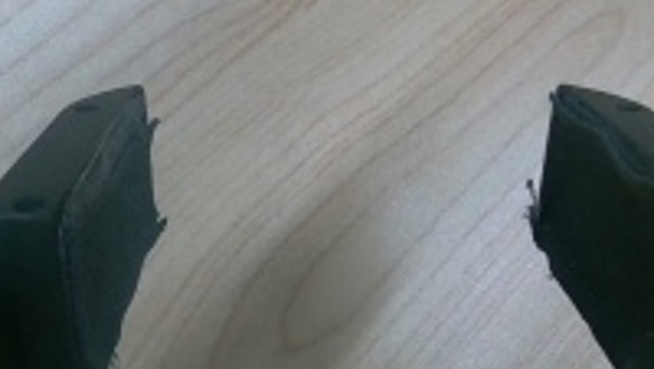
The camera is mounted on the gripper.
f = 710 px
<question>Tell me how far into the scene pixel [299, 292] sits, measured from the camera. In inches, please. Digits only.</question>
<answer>5.3</answer>
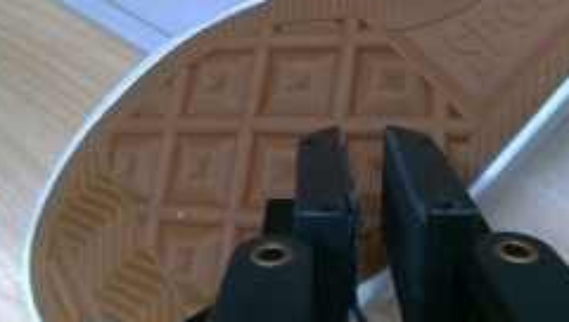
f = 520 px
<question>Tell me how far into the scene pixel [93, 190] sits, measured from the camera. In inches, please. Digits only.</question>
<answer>6.0</answer>
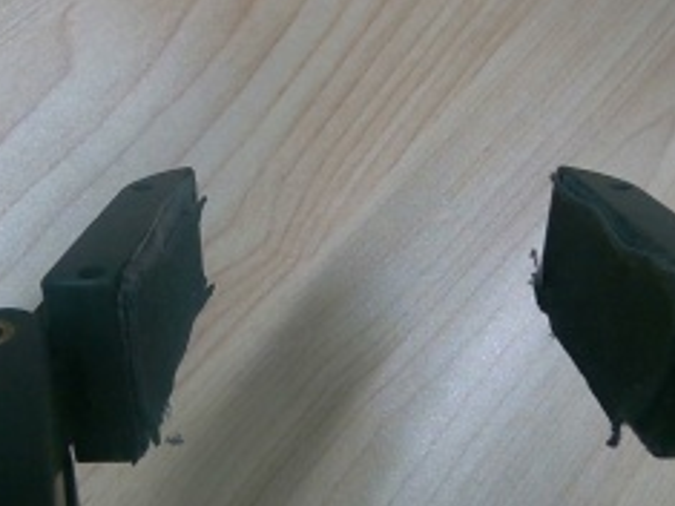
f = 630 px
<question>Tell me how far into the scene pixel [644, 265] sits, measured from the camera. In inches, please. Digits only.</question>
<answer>3.2</answer>
